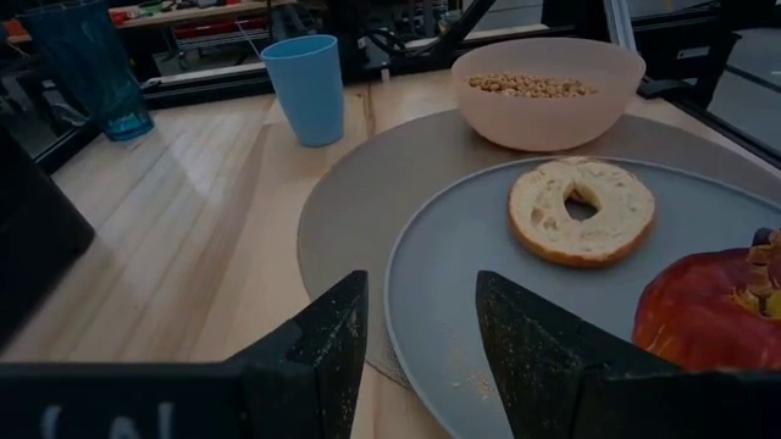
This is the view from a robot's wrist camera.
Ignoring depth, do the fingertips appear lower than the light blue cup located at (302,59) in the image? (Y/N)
Y
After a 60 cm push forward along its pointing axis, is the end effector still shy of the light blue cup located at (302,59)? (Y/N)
N
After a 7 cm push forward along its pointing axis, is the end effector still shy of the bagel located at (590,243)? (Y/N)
Y
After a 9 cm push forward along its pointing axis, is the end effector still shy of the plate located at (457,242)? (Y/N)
Y
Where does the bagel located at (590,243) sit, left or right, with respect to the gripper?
Right
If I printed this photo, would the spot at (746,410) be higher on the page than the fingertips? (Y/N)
N
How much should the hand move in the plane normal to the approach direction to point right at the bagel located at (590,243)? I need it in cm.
Right by 11.5 cm / down by 4.3 cm
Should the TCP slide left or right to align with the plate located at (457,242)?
Right
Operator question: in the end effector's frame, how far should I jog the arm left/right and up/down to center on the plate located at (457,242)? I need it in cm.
Right by 3.4 cm / down by 5.3 cm
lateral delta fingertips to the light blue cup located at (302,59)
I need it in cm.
Left by 9.8 cm
